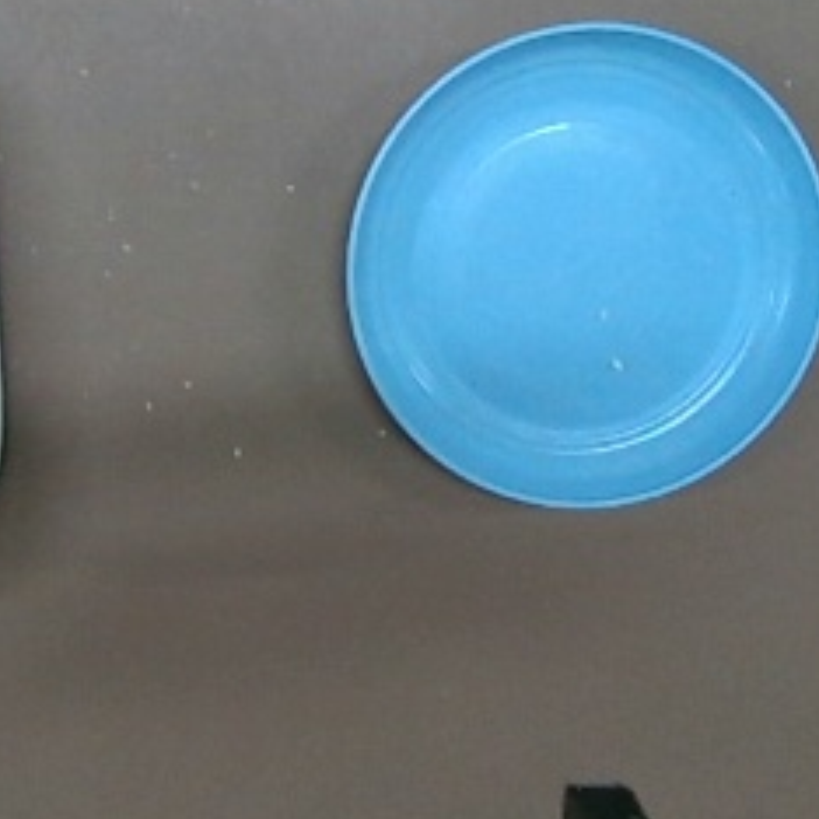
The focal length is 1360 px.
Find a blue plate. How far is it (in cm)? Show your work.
Position in the image: (596, 218)
Edges: (589, 26), (589, 505)
Size in pixels = 505 - 26 = 479 px
Physical size ≈ 19.7 cm
Distance from the camera = focal length × physical size / size in pixels = 1360 × 19.7 / 479 = 55.9 cm
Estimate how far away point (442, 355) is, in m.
0.57
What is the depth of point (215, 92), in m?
0.56
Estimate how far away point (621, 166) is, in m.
0.56
